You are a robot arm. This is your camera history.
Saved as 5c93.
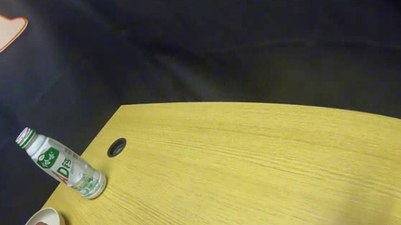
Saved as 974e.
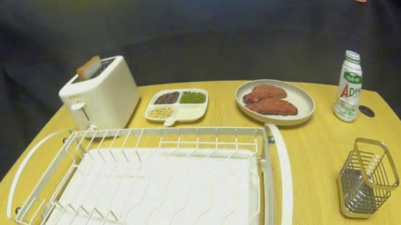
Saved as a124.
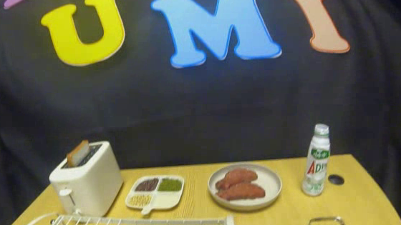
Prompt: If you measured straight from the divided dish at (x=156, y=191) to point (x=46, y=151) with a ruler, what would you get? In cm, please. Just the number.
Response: 51.9

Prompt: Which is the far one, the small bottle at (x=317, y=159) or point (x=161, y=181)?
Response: point (x=161, y=181)

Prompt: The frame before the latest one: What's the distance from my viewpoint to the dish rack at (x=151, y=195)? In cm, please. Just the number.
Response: 35.8

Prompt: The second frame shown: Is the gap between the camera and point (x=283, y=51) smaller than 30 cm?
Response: no

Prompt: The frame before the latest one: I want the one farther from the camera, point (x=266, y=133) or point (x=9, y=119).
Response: point (x=9, y=119)

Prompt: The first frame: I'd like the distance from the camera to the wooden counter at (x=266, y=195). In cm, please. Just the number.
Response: 23.6

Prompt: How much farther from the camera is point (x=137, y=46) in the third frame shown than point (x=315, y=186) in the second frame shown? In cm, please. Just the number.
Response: 33.3

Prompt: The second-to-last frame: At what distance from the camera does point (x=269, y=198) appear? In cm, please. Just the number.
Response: 31.5

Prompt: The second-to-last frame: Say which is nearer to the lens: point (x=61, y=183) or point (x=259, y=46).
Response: point (x=61, y=183)

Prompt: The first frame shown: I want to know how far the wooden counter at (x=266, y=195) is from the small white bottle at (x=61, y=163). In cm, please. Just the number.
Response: 31.7

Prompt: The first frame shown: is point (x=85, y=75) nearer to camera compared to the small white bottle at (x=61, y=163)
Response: no

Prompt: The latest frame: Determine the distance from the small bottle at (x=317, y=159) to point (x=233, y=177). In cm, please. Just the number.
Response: 25.2

